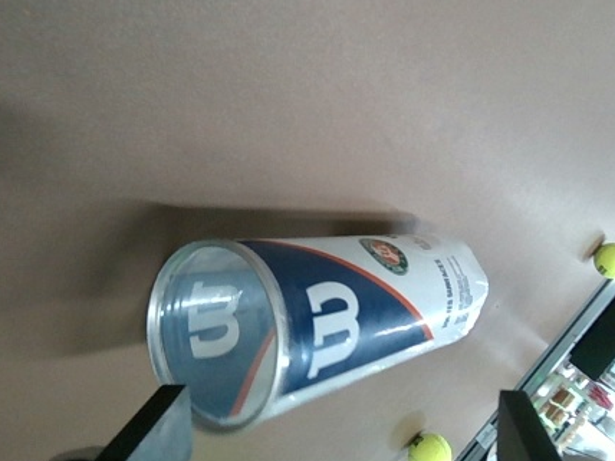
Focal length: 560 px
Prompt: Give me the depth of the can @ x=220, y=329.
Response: 25 cm

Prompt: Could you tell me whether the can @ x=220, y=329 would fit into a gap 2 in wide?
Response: no

